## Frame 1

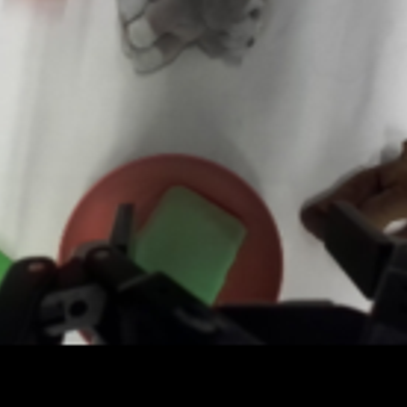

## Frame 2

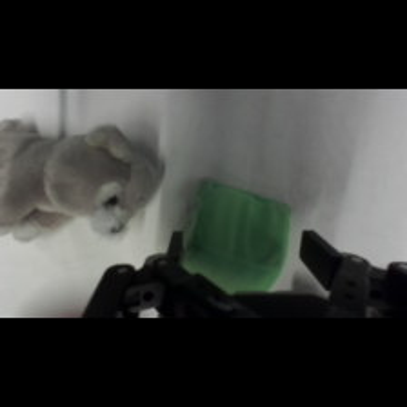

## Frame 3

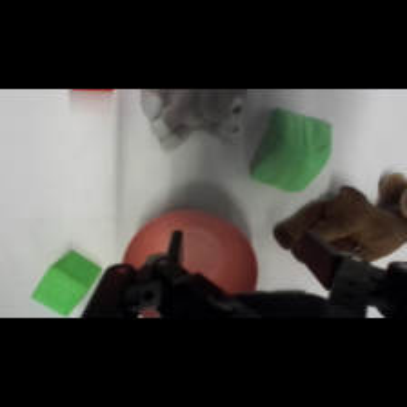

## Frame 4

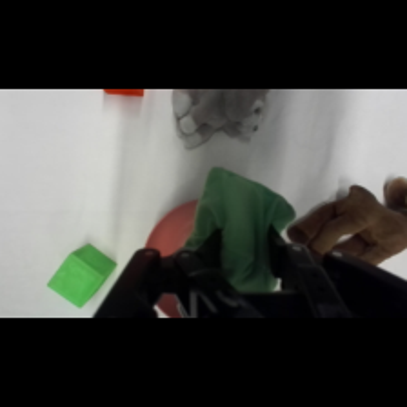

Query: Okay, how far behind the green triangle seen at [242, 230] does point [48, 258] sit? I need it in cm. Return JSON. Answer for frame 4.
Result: {"value_cm": 20.0}
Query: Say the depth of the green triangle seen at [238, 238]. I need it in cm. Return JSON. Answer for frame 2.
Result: {"value_cm": 15.5}
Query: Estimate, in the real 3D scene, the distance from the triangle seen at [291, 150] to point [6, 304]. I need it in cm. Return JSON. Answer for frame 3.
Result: {"value_cm": 49.9}
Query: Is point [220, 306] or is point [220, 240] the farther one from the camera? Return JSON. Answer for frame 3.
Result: {"value": "point [220, 240]"}
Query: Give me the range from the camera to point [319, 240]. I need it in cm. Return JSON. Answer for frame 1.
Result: {"value_cm": 36.1}
